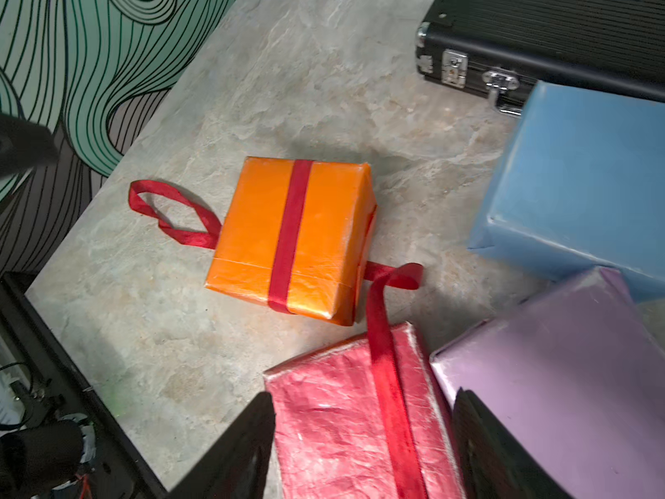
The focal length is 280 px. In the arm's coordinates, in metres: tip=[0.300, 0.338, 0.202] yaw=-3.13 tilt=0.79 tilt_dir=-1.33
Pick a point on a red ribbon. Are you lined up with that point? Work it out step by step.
Red ribbon: pixel (387, 389)
Going straight down, the gripper lands at: (393, 372)
Offset right in the picture ~ -0.005 m
Offset up in the picture ~ -0.011 m
Picture right, in the arm's axes = (cos(yaw), sin(yaw)) = (cos(-3.13), sin(-3.13)) = (-1.000, -0.012)
Picture up, in the arm's axes = (-sin(yaw), cos(yaw)) = (0.012, -1.000)
Move = offset right * picture right + offset up * picture up = -0.005 * (-1.000, -0.012) + (-0.011) * (0.012, -1.000) = (0.005, 0.011) m
Goal = tip + move = (0.300, 0.338) + (0.005, 0.011) = (0.305, 0.349) m
Length of the move = sqrt(0.005**2 + 0.011**2) = 0.012 m
Lined up (within 0.02 m)? 0.012 < 0.02, so yes
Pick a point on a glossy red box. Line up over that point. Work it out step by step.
Glossy red box: pixel (339, 414)
Going straight down, the gripper lands at: (393, 372)
Offset right in the picture ~ -0.043 m
Offset up in the picture ~ -0.029 m
Picture right, in the arm's axes = (cos(yaw), sin(yaw)) = (cos(-3.13), sin(-3.13)) = (-1.000, -0.012)
Picture up, in the arm's axes = (-sin(yaw), cos(yaw)) = (0.012, -1.000)
Move = offset right * picture right + offset up * picture up = -0.043 * (-1.000, -0.012) + (-0.029) * (0.012, -1.000) = (0.043, 0.030) m
Goal = tip + move = (0.300, 0.338) + (0.043, 0.030) = (0.343, 0.368) m
Length of the move = sqrt(0.043**2 + 0.030**2) = 0.052 m
Lined up before moving (within 0.02 m)? 0.052 >= 0.02, so no
